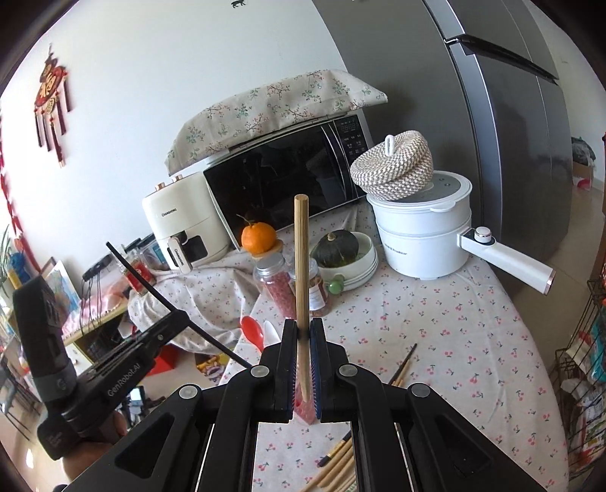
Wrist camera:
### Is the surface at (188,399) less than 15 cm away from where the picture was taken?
yep

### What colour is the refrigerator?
The refrigerator is grey.

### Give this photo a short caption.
Gripper holding a chopstick over a table

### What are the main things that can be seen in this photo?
There are black grippers, chopsticks, a microwave, a refrigerator, a white cooking pot, a woven basket, two squashes, bowls, jars, a red spoon, a white appliance and a table with a floral cloth.

